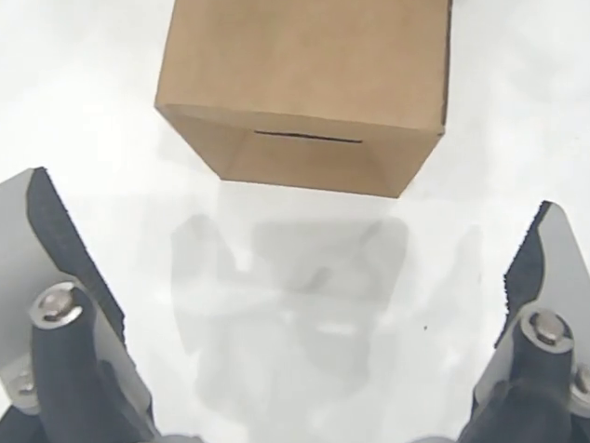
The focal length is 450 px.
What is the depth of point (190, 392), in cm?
17.7
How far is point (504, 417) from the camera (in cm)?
6.9
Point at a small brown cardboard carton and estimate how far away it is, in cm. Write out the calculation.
Position in the image: (304, 61)
Edges: (174, 3), (448, 24)
Span in pixels = √((448 - 174)² + (24 - 3)²) = 275 px
Physical span ≈ 8.1 cm
Distance from the camera = focal length · physical span / span in pixels = 450 · 8.1 / 275 = 13.3 cm
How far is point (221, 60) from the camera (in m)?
0.128
